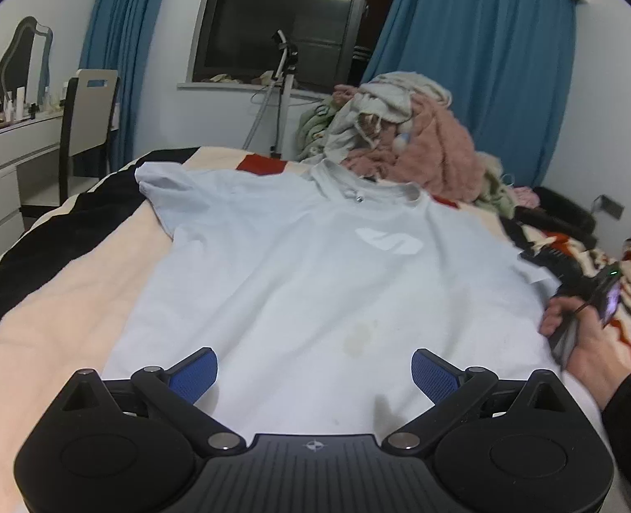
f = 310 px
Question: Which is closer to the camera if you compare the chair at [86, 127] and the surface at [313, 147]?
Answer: chair at [86, 127]

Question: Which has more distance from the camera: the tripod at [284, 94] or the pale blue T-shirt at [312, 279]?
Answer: tripod

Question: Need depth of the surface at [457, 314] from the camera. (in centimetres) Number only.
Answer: 29.1

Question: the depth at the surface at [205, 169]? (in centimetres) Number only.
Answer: 48.3

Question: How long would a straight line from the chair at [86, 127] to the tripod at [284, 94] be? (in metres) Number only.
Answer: 0.869

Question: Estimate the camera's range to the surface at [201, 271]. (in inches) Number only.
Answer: 10.6

